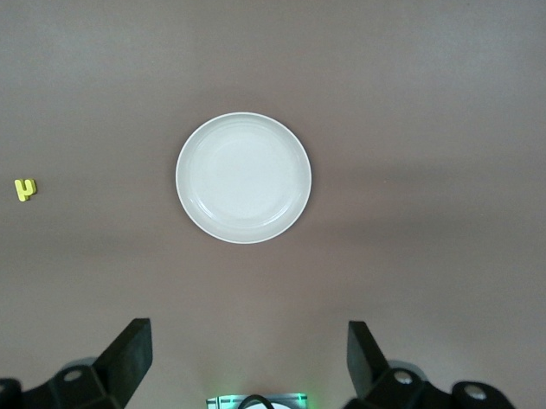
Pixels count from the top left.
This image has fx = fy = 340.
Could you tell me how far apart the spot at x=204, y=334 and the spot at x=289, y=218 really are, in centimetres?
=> 27.0 cm
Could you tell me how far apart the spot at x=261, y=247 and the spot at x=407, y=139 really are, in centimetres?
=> 28.3 cm
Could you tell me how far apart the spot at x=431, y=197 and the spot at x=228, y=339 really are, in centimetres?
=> 42.6 cm
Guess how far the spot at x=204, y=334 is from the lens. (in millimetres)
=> 597 mm
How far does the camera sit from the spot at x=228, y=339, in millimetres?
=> 603 mm
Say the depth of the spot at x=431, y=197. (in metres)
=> 0.534 m
